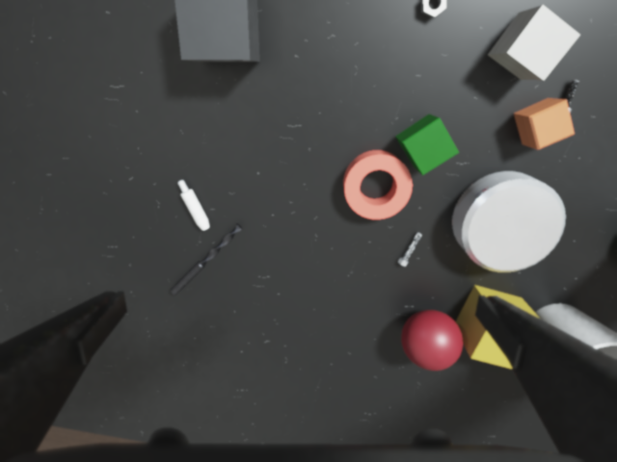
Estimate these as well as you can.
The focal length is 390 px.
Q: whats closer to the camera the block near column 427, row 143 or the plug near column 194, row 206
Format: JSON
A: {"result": "block"}
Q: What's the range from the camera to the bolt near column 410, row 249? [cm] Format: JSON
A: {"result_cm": 36.9}
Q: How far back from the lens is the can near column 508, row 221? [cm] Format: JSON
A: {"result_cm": 32.5}
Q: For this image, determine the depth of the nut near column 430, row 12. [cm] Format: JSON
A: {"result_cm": 29.2}
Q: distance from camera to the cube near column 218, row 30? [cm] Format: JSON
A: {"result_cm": 26.5}
